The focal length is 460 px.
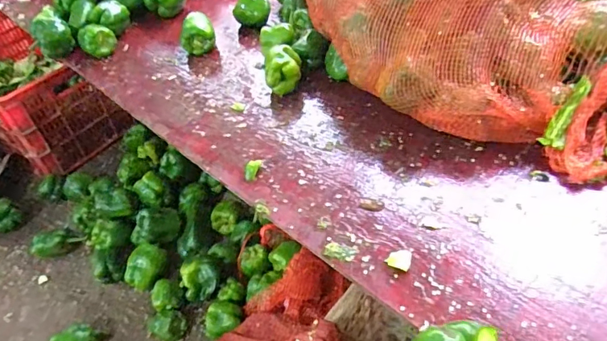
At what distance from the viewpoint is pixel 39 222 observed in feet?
3.481

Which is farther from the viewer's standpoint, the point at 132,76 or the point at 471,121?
the point at 132,76

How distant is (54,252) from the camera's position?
0.973m

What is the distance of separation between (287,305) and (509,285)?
41.3cm

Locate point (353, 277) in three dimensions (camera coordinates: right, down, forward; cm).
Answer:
(6.0, 12.9, 54.9)

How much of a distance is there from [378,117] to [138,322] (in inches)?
23.47

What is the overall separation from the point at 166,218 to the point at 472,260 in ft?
2.032

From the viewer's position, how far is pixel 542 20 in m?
0.652

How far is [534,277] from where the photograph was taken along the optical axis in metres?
0.521

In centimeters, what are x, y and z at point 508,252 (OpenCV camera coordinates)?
(24.5, 9.8, 54.8)

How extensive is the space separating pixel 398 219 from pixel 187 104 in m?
0.439

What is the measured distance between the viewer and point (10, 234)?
102.8 cm

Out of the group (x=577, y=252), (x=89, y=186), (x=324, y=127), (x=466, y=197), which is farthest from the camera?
(x=89, y=186)

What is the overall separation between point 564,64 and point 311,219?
414 millimetres

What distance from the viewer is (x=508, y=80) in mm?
638

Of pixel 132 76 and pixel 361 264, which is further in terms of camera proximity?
pixel 132 76

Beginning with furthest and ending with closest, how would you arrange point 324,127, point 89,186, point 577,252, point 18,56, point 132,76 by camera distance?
point 18,56 → point 89,186 → point 132,76 → point 324,127 → point 577,252

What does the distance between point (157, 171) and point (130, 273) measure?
0.228m

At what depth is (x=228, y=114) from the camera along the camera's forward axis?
2.583 ft

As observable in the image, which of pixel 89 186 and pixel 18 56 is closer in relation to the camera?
pixel 89 186

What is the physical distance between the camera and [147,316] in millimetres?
876

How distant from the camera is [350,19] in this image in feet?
2.274

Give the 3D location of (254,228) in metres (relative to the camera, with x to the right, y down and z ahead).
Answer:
(-0.102, 0.122, 0.955)
